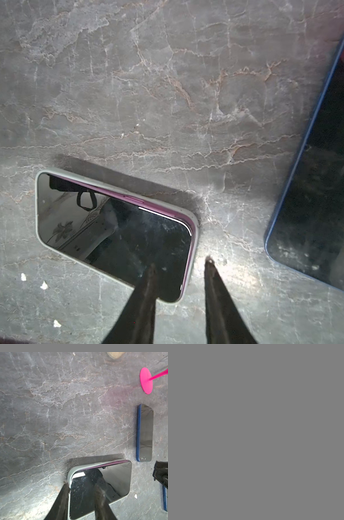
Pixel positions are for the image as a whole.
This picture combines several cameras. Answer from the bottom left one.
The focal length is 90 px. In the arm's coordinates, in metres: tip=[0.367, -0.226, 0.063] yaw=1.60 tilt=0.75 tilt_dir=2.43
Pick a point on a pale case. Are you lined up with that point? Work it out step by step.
Pale case: pixel (70, 473)
Spot straight below the gripper: (61, 473)
Offset right in the image ≈ 0.011 m
Offset up in the image ≈ 0.000 m
Image right, in the arm's axes = (cos(yaw), sin(yaw)) = (cos(1.60), sin(1.60)) = (-0.029, 1.000)
Image up, in the arm's axes = (-sin(yaw), cos(yaw)) = (-1.000, -0.029)
Move = offset right · image right + offset up · image up = 0.011 · (-0.029, 1.000) + 0.000 · (-1.000, -0.029) = (0.000, 0.011) m
New position = tip + move = (0.367, -0.226) + (0.000, 0.011) = (0.367, -0.215) m
Distance to move = √(0.000² + 0.011²) = 0.011 m
Lined up (within 0.02 m)? 0.011 < 0.02, so yes
